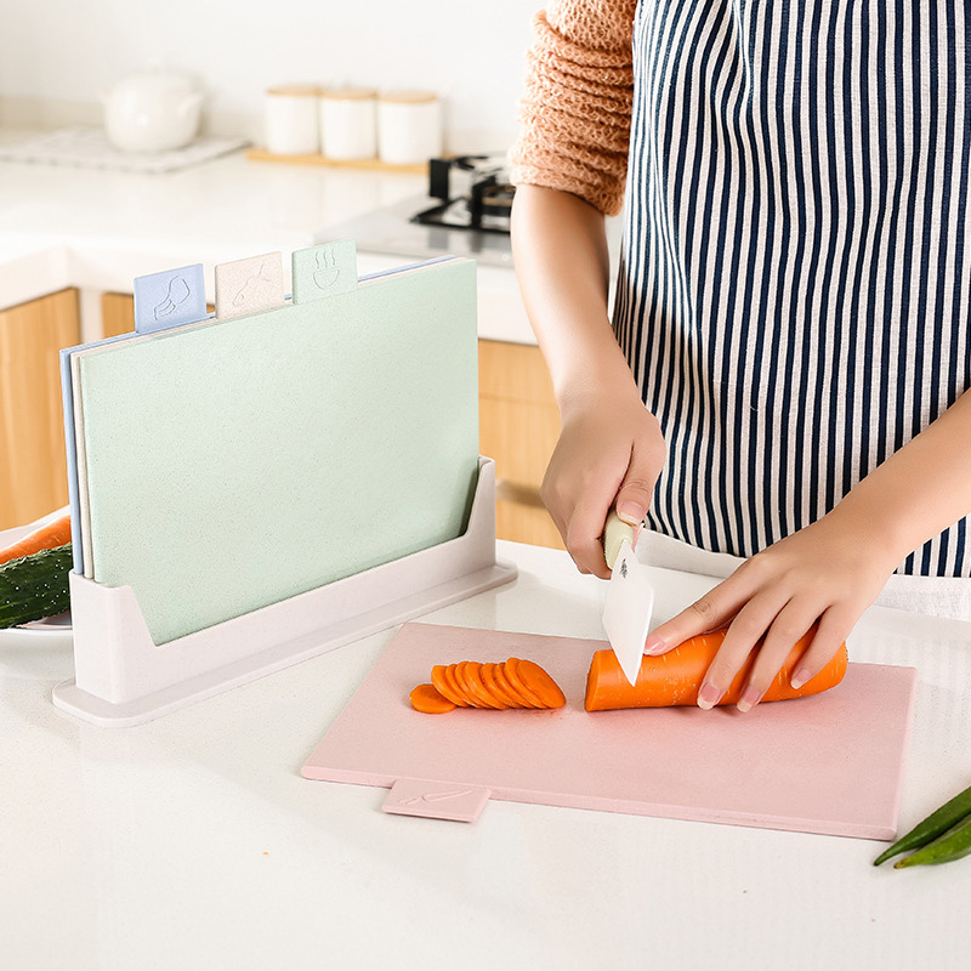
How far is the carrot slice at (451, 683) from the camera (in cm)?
125.4
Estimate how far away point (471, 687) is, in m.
1.255
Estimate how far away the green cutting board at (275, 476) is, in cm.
131.0
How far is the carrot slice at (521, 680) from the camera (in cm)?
125.0
